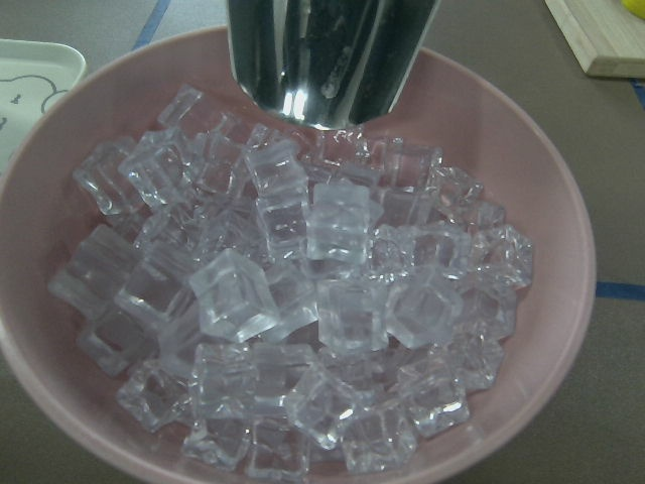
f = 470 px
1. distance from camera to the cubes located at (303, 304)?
~175 millimetres.
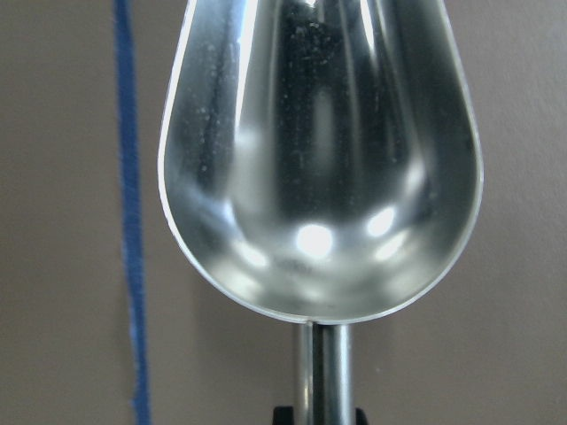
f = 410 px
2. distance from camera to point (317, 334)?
~100 millimetres.
